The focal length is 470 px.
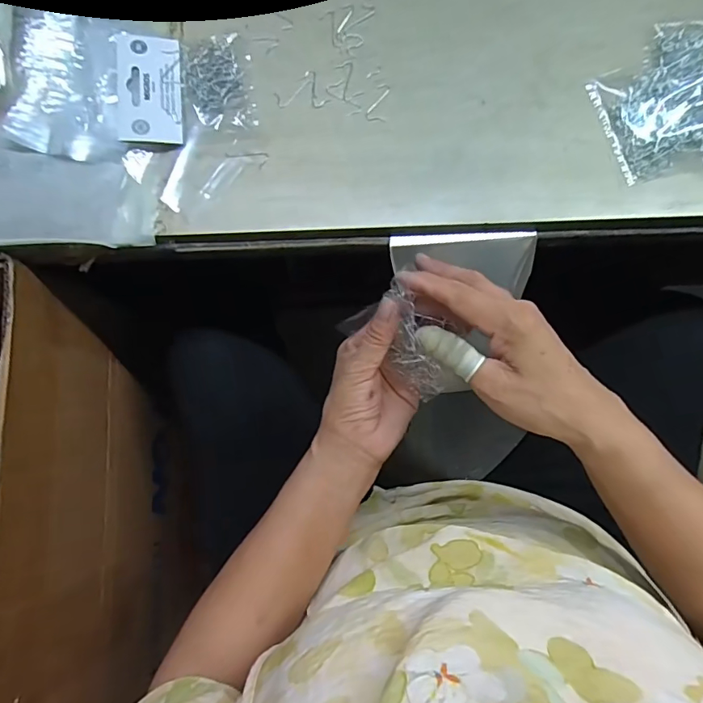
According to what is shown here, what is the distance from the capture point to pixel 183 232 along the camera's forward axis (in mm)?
378

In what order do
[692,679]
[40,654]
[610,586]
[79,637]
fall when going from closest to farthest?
[692,679] → [610,586] → [40,654] → [79,637]

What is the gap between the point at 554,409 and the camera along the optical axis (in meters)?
0.270

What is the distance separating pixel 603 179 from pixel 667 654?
1.073ft

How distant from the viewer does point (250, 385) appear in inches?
20.15

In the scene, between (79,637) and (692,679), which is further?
(79,637)

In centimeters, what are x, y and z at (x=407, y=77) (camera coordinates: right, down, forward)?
(4.8, -23.3, 39.6)

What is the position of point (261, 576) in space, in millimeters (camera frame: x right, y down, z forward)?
(-64, 160, 331)

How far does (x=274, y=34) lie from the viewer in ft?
1.332

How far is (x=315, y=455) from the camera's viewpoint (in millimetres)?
342

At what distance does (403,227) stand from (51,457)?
13.97 inches

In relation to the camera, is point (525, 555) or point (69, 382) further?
point (69, 382)

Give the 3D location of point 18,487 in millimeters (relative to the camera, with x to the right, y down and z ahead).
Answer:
(-256, 105, 358)

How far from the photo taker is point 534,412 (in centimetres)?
27.4

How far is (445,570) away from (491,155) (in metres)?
0.319

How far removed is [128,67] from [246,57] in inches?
3.88

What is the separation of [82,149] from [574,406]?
1.379 feet

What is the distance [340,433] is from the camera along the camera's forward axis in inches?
13.15

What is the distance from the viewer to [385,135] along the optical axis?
0.387 metres

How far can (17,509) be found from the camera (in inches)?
13.96

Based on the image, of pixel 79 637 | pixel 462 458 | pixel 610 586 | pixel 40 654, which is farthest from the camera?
pixel 462 458

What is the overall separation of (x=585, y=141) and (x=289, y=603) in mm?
427
